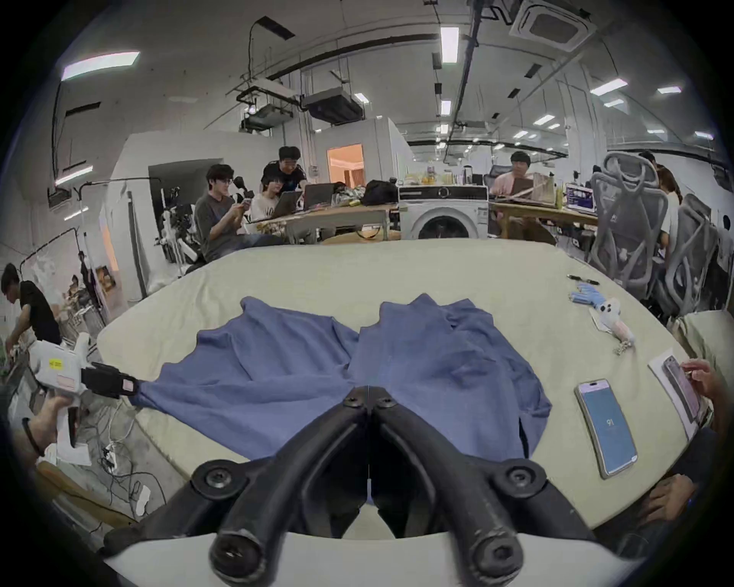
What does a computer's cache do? A cache keeps recently or often used data close at hand so the computer can get to it faster.
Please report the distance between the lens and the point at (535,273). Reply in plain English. Estimated at 0.55 metres.
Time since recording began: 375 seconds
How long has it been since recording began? It has been 375 seconds since recording began.
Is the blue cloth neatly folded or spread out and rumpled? It is spread out and rumpled.
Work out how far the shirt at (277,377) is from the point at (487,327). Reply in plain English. approx 0.34 metres
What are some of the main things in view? In view are a table with a blue cloth and phones, a gripper, a washing machine, office chairs, ceiling lights and several people.
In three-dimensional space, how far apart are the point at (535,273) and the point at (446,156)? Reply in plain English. Close to 8.10 metres.
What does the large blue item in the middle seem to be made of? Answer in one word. Fabric
